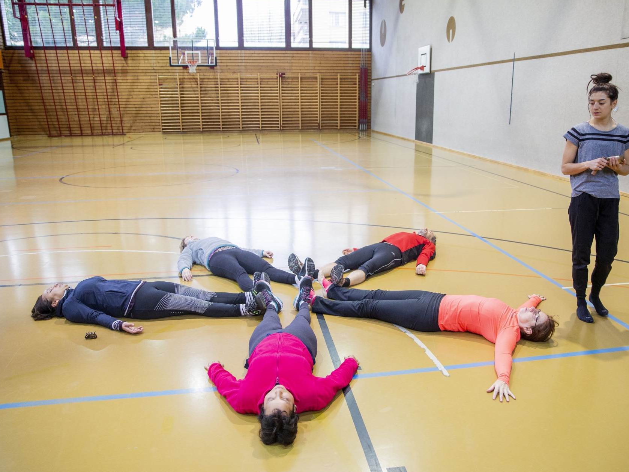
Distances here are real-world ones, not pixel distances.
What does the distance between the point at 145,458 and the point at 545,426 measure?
1.82 meters

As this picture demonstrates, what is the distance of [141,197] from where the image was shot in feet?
23.9

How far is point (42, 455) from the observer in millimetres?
2140

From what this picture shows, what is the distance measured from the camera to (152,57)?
18575mm

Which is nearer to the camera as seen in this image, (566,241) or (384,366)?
(384,366)

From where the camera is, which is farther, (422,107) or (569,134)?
(422,107)

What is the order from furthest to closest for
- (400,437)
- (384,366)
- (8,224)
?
(8,224) > (384,366) > (400,437)

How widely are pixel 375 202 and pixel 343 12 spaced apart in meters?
15.2

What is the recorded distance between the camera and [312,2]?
1881 centimetres

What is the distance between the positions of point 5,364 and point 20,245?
8.46ft

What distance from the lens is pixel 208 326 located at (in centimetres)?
332

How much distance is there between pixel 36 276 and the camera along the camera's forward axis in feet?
13.9

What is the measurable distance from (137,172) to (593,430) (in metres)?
9.09

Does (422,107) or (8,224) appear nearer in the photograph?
(8,224)

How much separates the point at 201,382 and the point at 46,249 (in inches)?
123

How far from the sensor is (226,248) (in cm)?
424

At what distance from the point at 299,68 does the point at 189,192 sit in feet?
44.3

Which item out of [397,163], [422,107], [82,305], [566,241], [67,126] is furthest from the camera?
[67,126]

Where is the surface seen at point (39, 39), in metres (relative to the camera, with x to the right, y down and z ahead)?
(-9.99, -7.17, 17.98)

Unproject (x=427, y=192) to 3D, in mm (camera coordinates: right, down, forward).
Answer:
(1765, -684, 7485)

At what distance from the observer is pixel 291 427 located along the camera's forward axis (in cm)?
211

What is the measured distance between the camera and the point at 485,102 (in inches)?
426

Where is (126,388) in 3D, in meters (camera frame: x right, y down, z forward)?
(-1.00, 0.81, 2.62)
